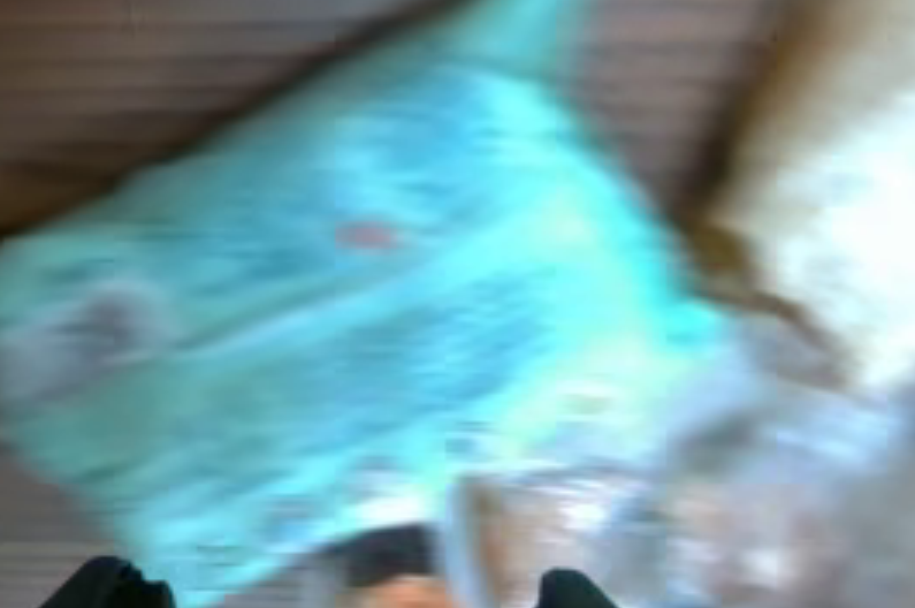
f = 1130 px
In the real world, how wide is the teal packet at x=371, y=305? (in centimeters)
7.9
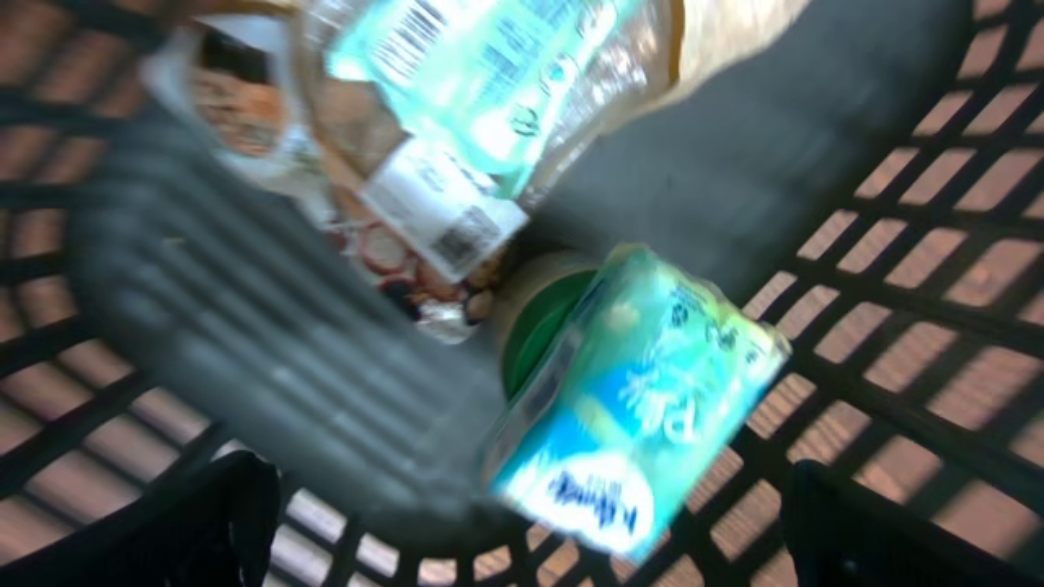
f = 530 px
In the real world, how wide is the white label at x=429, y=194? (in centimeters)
5.0
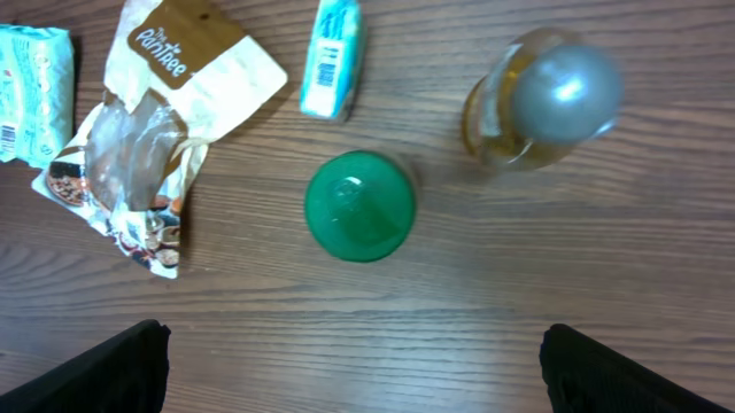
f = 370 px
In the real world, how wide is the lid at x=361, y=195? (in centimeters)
6.4
